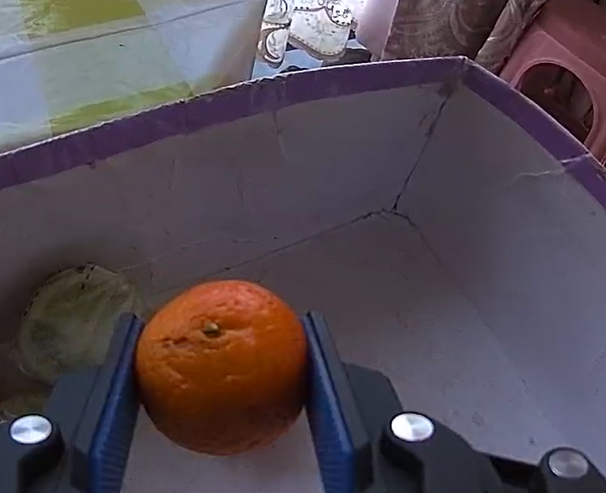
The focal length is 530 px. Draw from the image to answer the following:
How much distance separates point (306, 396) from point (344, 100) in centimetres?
15.4

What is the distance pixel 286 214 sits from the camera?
0.908 ft

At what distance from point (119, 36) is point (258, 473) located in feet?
0.676

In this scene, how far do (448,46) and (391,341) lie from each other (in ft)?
3.050

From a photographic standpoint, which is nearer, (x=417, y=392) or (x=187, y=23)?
(x=187, y=23)

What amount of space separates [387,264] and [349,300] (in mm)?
35

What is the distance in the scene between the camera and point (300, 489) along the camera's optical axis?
0.737 ft

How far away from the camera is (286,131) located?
22.7cm

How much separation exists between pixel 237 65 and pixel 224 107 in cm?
3.2

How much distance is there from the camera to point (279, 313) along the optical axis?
4.25 inches

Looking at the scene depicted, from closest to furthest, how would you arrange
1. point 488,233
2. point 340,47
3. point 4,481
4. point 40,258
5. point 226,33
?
point 4,481
point 40,258
point 226,33
point 488,233
point 340,47

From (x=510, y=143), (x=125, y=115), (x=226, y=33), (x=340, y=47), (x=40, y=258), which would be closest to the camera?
(x=125, y=115)

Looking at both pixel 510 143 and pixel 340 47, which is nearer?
pixel 510 143

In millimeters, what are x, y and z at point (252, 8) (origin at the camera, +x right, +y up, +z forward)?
(-22, 113, 235)

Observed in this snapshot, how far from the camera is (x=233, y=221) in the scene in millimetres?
257

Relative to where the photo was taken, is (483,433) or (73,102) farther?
(483,433)

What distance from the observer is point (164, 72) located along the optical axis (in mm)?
202

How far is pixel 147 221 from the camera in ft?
0.730

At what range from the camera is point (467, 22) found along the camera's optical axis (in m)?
0.979

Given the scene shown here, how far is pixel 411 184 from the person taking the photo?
31.2cm

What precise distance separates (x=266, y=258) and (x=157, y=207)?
0.089 m

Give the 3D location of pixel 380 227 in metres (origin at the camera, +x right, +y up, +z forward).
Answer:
(0.047, 0.011, 0.320)

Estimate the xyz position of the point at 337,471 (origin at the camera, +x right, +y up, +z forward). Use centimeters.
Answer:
(0.7, -3.7, 8.2)
